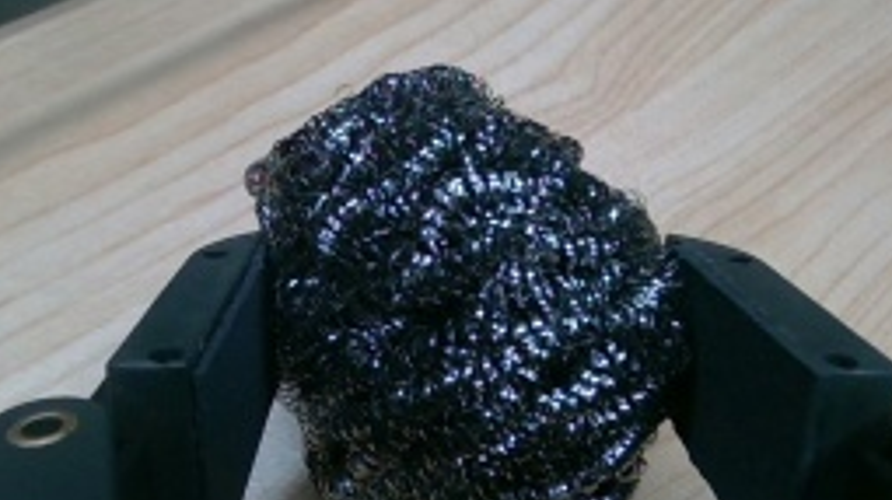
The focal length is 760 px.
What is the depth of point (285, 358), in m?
0.084
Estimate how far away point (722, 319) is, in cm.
7.9
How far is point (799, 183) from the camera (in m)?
0.160
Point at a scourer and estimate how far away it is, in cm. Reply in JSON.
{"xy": [480, 333], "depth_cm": 7.1}
